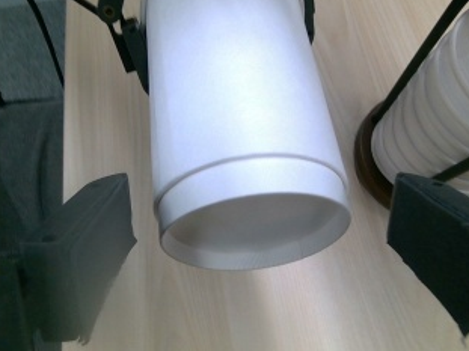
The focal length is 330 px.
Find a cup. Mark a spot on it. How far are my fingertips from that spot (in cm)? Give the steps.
Where the fingertips would meet: at (255, 188), depth ≈ 11.2 cm
Cup: at (243, 140), depth ≈ 9.1 cm
Forward = object depth − fingertip depth = 9.1 − 11.2 = -2.1 cm
Right of the fingertips ≈ -0.5 cm
Down from the fingertips ≈ -1.4 cm
Total distance = √(forward² + right² + down²) = √((-2.1)² + (-0.5)² + (-1.4)²) = 2.6 cm
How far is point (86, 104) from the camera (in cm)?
27.5
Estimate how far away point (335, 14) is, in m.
0.313
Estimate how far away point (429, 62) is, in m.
0.185
